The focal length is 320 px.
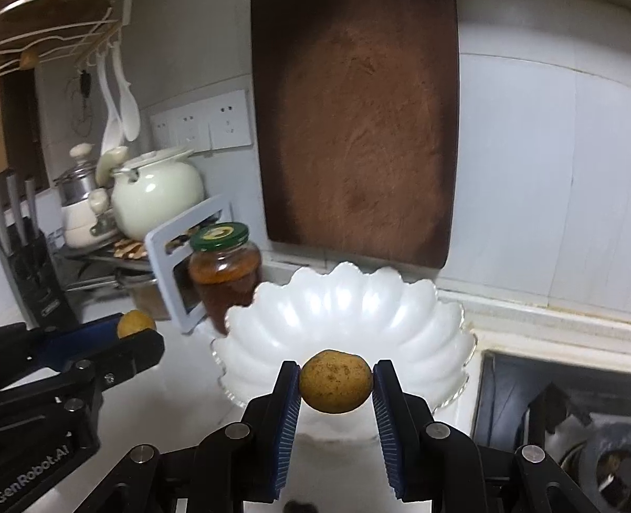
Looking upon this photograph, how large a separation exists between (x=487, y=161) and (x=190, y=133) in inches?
18.52

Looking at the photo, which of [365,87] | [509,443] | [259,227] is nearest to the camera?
[509,443]

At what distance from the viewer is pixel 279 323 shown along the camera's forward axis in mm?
423

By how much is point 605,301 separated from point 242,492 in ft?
1.58

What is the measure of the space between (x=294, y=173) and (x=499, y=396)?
0.38m

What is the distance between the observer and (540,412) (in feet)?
0.72

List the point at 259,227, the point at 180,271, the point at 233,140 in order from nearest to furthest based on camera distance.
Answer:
the point at 180,271
the point at 233,140
the point at 259,227

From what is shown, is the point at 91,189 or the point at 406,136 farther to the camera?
the point at 91,189

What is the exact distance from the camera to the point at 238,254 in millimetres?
410

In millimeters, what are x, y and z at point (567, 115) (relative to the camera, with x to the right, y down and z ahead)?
(277, -167, 256)

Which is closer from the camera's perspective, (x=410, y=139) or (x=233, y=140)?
(x=410, y=139)

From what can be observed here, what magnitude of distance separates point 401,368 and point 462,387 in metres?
0.12

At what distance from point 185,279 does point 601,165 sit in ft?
1.86

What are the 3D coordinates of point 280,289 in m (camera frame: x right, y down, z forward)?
(-0.048, 0.044, 0.438)

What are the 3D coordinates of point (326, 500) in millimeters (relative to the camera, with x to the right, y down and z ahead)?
(7, 212, 225)

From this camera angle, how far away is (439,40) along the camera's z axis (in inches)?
10.66

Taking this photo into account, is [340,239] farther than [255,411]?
Yes

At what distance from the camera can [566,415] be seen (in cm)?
20.7

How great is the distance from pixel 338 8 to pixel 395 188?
0.780ft

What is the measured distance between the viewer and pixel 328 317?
1.445 feet

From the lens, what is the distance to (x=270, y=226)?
19.17 inches

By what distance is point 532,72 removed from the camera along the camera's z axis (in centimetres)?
25.6

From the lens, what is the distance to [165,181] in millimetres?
437
